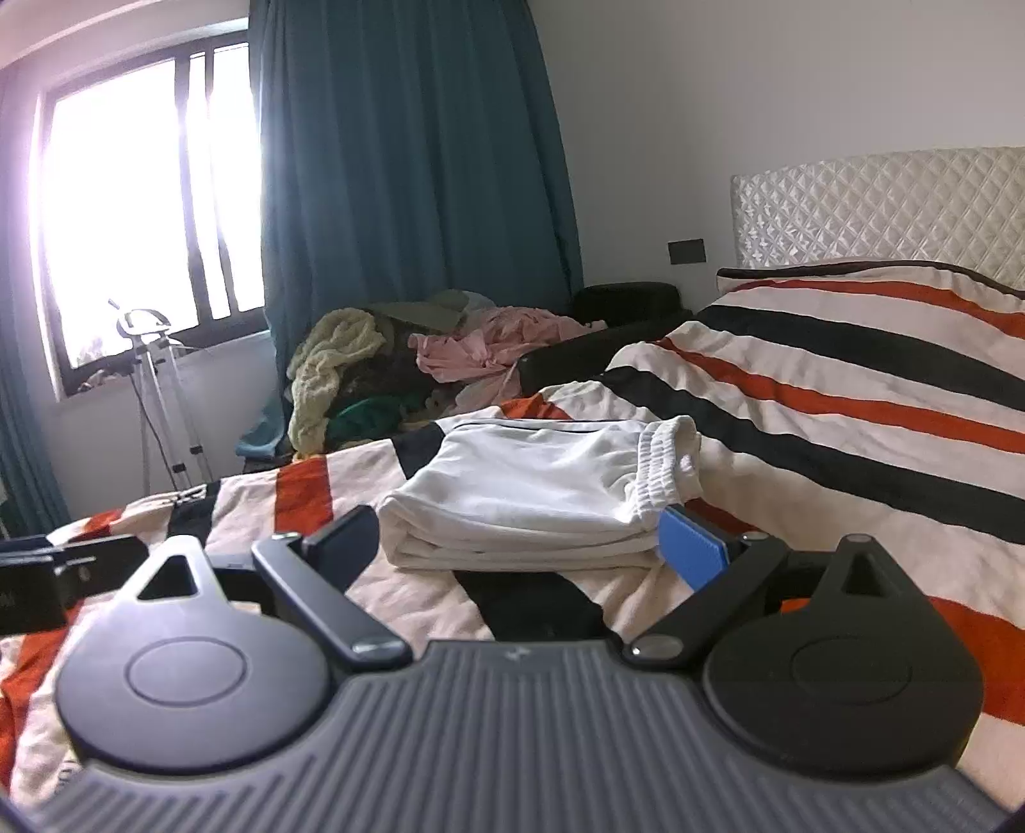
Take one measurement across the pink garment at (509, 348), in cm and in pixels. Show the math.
True span ≈ 52.1 cm
Opposite edges: (433, 377), (579, 323)
Apparent span = √((579 − 433)² + (377 − 323)²) = 156 px
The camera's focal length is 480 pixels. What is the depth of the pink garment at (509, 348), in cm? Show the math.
Depth = focal length × true span / apparent span = 480 × 52.1 / 156 = 160.3 cm
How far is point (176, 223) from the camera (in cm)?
154.9
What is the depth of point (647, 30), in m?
1.29
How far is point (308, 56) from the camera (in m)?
1.46
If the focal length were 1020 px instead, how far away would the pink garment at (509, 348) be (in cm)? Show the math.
Depth = focal length × true span / apparent span = 1020 × 52.1 / 156 = 340.7 cm
